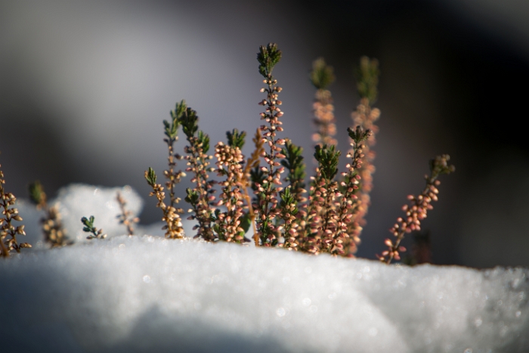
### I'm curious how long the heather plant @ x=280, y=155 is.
~13.7 centimeters

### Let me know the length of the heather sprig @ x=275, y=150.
~8.9 centimeters

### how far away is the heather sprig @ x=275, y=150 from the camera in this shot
~19.9 centimeters

